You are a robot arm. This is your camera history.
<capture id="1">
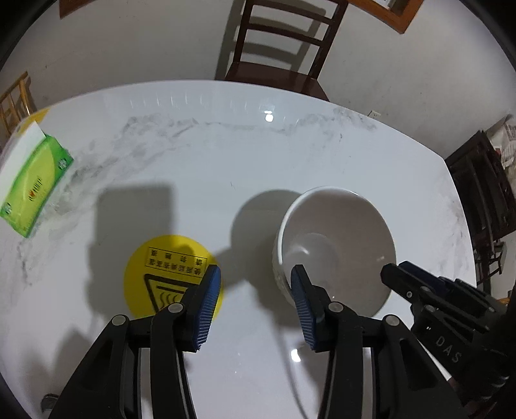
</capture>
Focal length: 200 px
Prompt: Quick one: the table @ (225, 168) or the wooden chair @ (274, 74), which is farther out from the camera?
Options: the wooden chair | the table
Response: the wooden chair

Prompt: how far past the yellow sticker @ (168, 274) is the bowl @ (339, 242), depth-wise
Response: 2.5 centimeters.

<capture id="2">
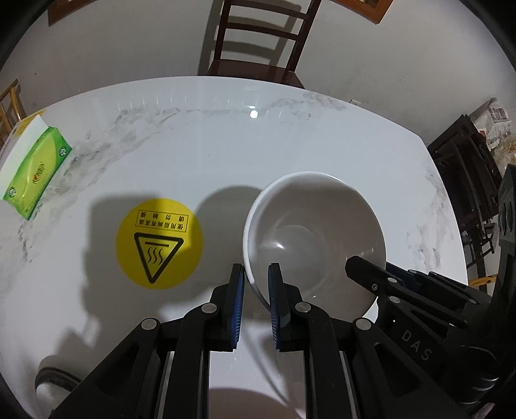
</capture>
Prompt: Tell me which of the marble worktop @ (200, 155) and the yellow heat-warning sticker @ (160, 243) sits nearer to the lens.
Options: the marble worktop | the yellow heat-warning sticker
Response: the yellow heat-warning sticker

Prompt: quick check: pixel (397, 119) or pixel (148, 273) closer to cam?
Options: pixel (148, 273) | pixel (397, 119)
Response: pixel (148, 273)

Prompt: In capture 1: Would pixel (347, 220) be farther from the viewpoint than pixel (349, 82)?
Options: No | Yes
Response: No

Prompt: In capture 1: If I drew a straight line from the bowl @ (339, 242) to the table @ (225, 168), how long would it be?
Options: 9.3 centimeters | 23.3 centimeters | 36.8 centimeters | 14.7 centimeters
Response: 14.7 centimeters

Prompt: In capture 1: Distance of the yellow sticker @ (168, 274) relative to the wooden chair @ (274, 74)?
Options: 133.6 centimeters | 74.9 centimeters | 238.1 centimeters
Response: 74.9 centimeters

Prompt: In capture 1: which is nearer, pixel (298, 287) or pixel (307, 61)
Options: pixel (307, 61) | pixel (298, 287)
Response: pixel (298, 287)

